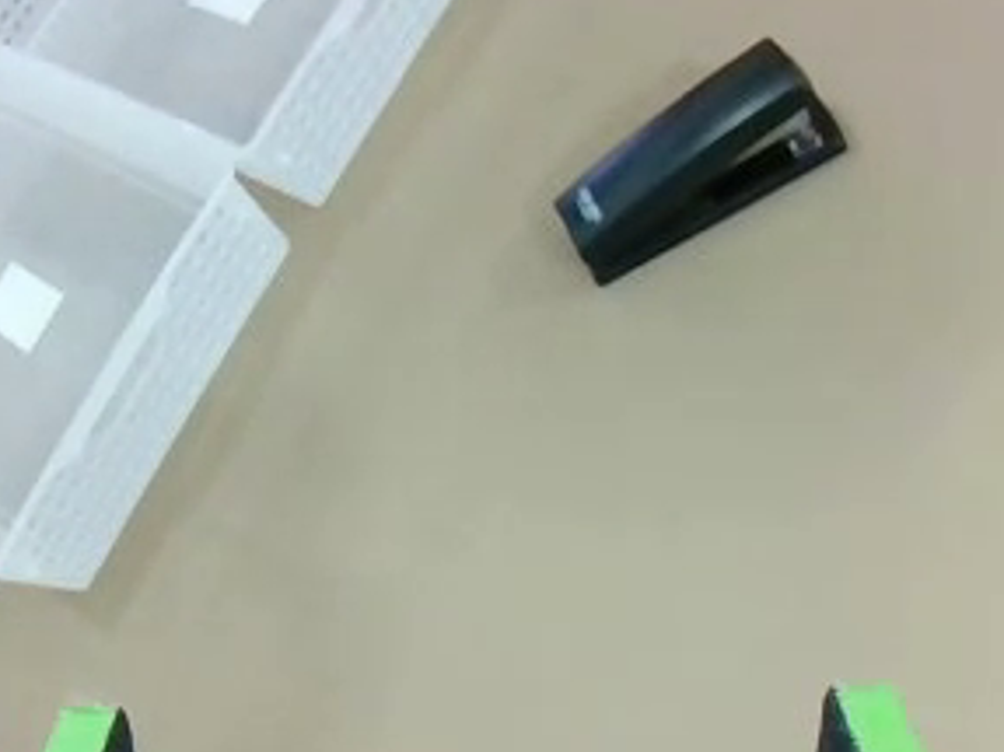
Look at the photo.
Figure out the length of the black stapler @ (750, 131).
Answer:
The actual length of the black stapler @ (750, 131) is close to 11.0 centimeters.
